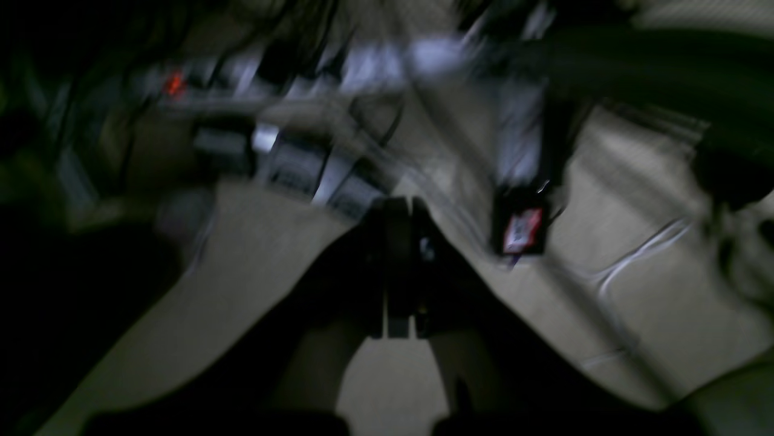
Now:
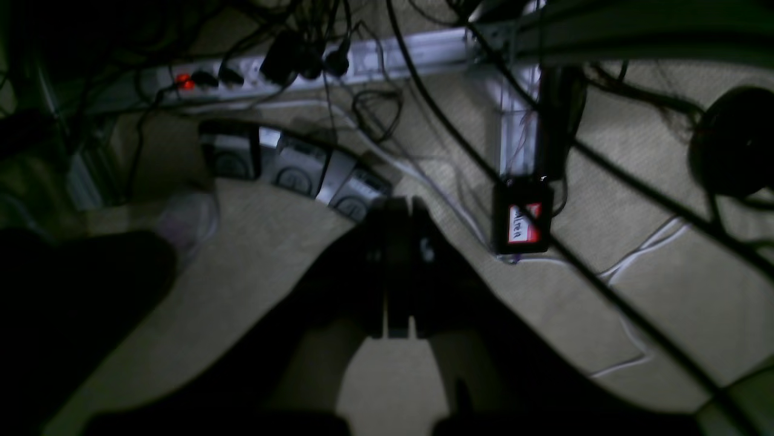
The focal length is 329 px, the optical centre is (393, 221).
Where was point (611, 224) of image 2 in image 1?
[608, 228]
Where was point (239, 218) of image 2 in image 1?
[235, 218]
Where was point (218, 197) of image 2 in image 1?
[215, 191]
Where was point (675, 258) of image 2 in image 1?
[668, 262]
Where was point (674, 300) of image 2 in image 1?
[665, 302]
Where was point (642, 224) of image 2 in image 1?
[638, 230]
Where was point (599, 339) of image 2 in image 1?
[589, 336]
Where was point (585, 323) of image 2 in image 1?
[577, 322]
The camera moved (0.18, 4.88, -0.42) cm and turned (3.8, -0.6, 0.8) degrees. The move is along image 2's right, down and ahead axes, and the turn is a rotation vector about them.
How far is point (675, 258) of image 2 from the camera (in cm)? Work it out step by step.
Same point in image 1: (668, 262)
Lens distortion: small
Without the rotation = (668, 262) rotated by (-3.8, 0.6, -0.8) degrees = (677, 281)
Disparity in y = 281 − 258 = 23 px
Pixels from centre = 281 − 221 = 60 px
Depth = (focal length × move down − pixels from centre × move ahead) ÷ disparity = (329 × 4.88 − 60 × (-0.42)) ÷ 23 = (1605.52 − (-25.2)) ÷ 23 = 1630.72 ÷ 23 = 70.9 cm
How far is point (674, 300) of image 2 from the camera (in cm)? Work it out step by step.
Same point in image 1: (665, 302)
Lens distortion: small
Without the rotation = (665, 302) rotated by (-3.8, 0.6, -0.8) degrees = (677, 322)
Disparity in y = 322 − 300 = 22 px
Pixels from centre = 322 − 221 = 101 px
Depth = (focal length × move down − pixels from centre × move ahead) ÷ disparity = (329 × 4.88 − 101 × (-0.42)) ÷ 22 = (1605.52 − (-42.42)) ÷ 22 = 1647.94 ÷ 22 = 74.9 cm
